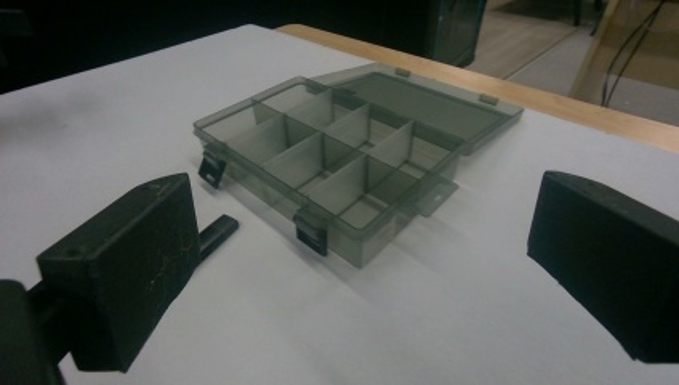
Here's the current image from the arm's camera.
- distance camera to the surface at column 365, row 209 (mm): 277
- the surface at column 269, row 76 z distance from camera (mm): 480
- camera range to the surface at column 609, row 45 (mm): 1207
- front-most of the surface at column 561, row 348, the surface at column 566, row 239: surface at column 566, row 239
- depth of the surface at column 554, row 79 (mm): 1992
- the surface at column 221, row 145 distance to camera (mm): 282
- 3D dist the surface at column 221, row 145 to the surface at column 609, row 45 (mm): 1470
